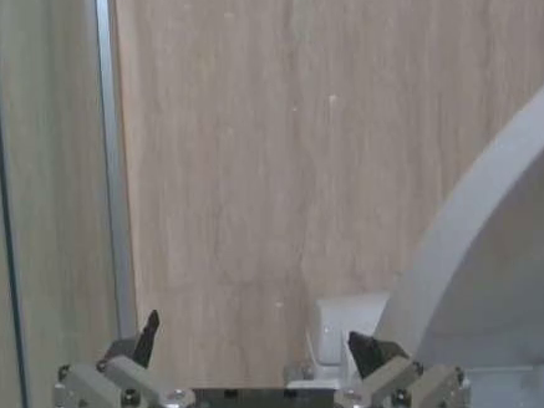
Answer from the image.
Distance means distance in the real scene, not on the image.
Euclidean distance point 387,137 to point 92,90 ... 0.599 metres.
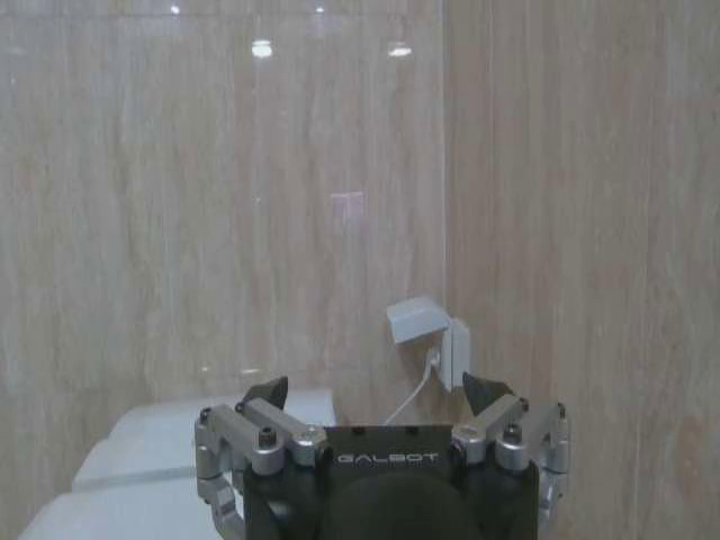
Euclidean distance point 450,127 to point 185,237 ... 0.620 metres.
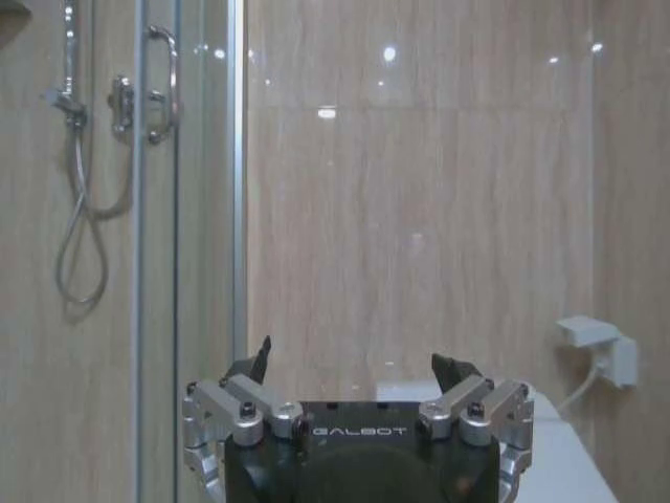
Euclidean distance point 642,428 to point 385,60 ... 1.026 metres.
